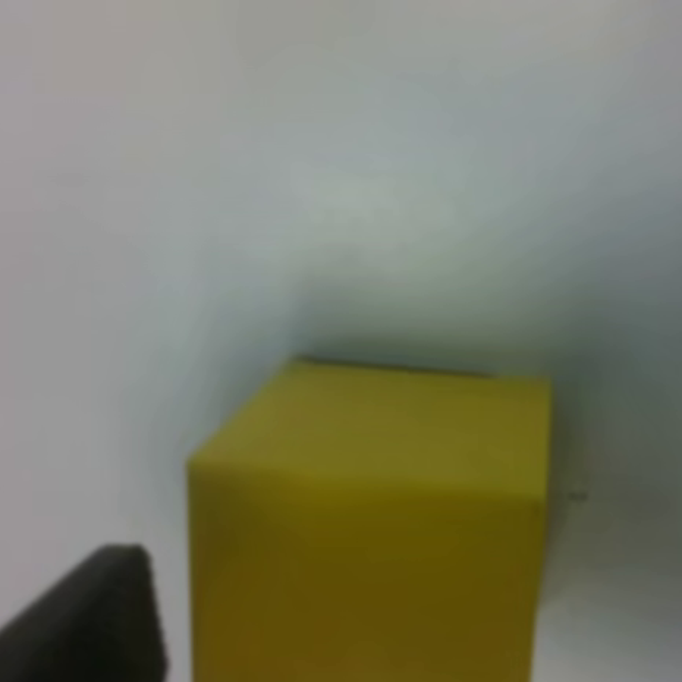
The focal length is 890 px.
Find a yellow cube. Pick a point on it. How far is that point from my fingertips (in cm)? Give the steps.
Where the fingertips would meet: at (429, 575), depth ≈ 12.0 cm
Yellow cube: at (380, 530), depth ≈ 9.5 cm
Ahead = object depth - fingertip depth = 9.5 - 12.0 = -2.5 cm
Right of the fingertips ≈ -0.6 cm
Down from the fingertips ≈ -1.1 cm
Total distance = √(ahead² + right² + down²) = √((-2.5)² + (-0.6)² + (-1.1)²) = 2.8 cm
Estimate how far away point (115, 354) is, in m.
0.130
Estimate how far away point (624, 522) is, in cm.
12.7
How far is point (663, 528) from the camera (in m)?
0.127
